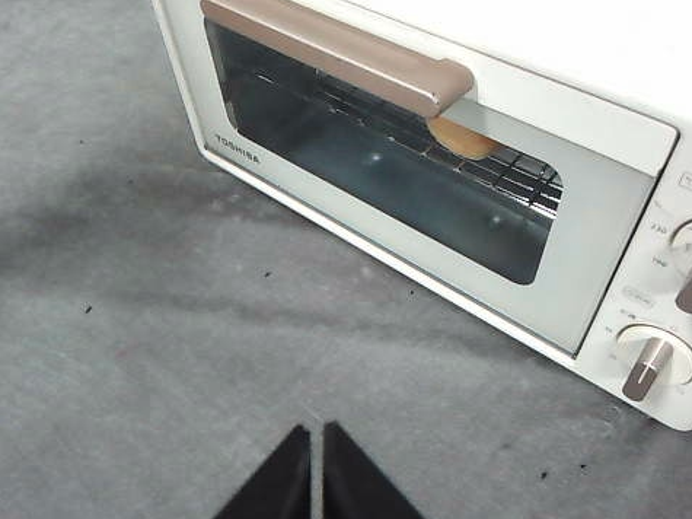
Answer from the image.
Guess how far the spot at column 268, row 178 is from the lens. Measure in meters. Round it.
Looks like 0.47 meters.
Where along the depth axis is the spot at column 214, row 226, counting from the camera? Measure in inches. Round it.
The depth is 19 inches.
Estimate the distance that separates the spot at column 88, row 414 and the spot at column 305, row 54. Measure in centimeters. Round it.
I'd say 25 centimeters.
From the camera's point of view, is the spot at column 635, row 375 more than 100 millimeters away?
Yep.
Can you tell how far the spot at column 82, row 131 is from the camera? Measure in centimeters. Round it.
Roughly 55 centimeters.
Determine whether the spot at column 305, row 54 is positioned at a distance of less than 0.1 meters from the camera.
Nope.
